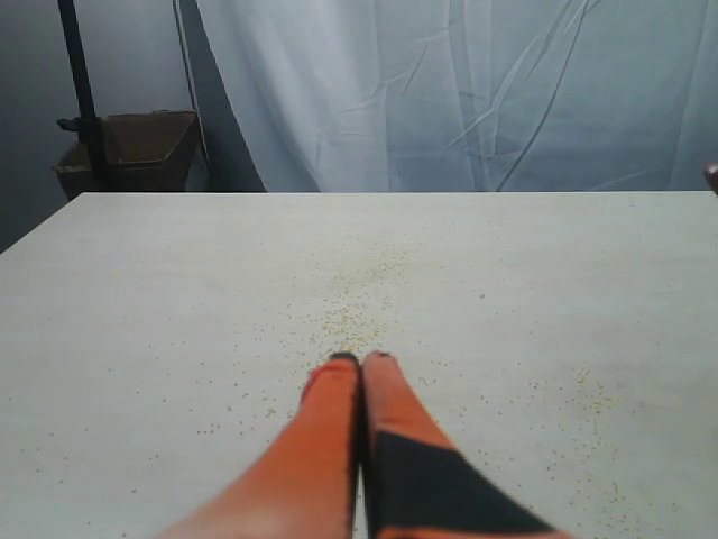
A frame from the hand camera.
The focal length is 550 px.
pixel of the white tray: Can't see any white tray
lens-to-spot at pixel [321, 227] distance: 25.7 inches
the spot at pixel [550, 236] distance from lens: 23.7 inches
